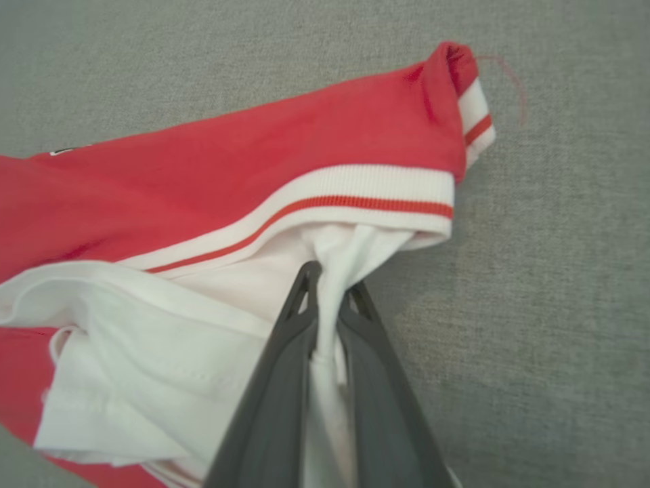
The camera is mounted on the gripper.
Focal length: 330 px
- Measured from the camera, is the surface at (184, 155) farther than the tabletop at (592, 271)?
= Yep
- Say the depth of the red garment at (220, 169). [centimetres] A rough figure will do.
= 14
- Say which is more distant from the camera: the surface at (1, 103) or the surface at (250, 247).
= surface at (1, 103)
